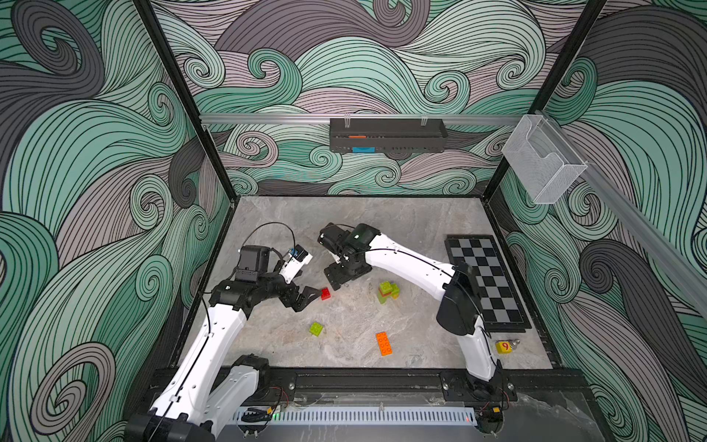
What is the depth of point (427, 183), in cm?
122.6
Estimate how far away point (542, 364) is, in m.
0.79
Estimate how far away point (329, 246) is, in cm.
67.9
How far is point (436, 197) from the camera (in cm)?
125.5
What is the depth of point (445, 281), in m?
0.51
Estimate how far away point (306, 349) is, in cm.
81.9
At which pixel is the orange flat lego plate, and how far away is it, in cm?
(382, 339), 82.9 cm
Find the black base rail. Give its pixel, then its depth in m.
(281, 382), 0.755 m
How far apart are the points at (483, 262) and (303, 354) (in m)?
0.69
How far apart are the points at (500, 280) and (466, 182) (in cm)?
49.0
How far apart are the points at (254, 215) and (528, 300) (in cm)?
111.7
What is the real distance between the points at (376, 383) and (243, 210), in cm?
85.7
